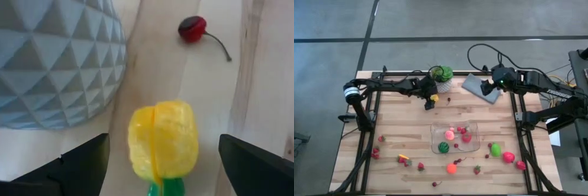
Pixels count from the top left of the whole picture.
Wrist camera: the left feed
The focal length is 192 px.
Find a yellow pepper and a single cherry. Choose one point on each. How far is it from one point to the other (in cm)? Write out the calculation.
Yellow pepper: pixel (162, 145), depth ≈ 11.6 cm
Single cherry: pixel (193, 29), depth ≈ 15.5 cm
Difference across the image ≈ 9.1 cm
Depth difference = 15.5 − 11.6 = 3.9 cm
Total distance = √(difference across the image² + depth difference²) = √(9.1² + 3.9²) = 9.9 cm
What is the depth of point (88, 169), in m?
0.078
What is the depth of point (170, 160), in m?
0.116
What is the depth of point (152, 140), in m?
0.117
